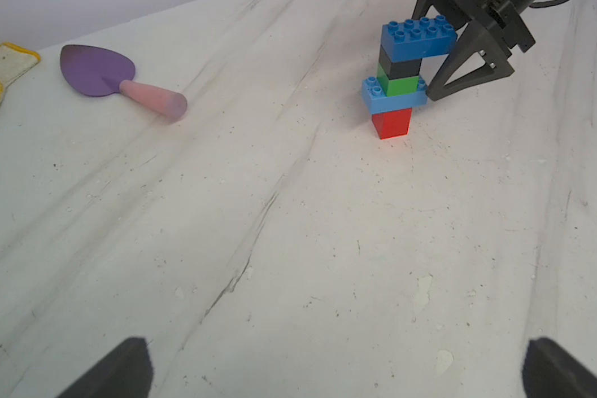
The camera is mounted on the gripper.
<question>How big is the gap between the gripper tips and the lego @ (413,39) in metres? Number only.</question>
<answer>0.302</answer>
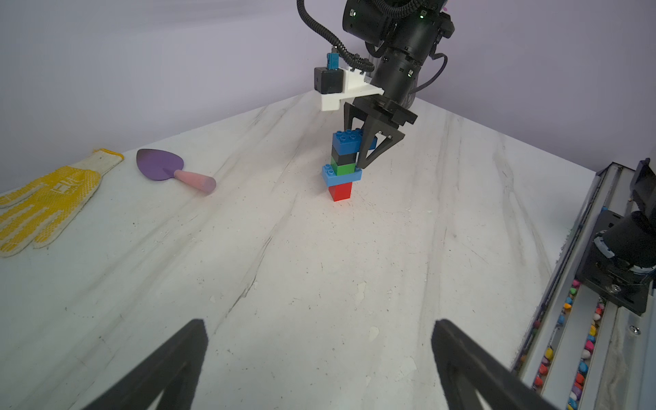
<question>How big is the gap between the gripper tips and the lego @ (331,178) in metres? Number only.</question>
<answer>0.302</answer>
